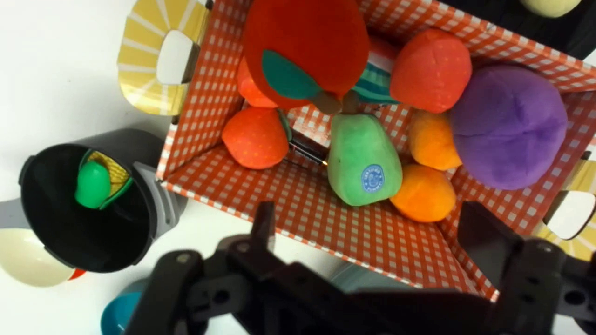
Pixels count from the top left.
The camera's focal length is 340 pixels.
(1) Give the 3D distance separating the checked carton box at <396, 242> and pixel <419, 122>.
Solution: 4.1 in.
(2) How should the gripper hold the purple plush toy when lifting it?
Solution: Gently, with a wide grip
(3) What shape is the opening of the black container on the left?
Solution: Its opening is round.
(4) Can you tell if pixel <84, 211> is closer to the camera than pixel <122, 82>?
Solution: No.
(5) Camera distance of the checked carton box at <396, 242>?
Solution: 11.1 in.
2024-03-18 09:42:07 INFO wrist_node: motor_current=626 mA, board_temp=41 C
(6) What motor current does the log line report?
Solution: The log line reports a motor current of 626 mA.
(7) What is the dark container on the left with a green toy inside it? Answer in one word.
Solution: Pot
(8) Please determine how far apart pixel <581, 83> and pixel <424, 153> are.
Solution: 4.3 in.
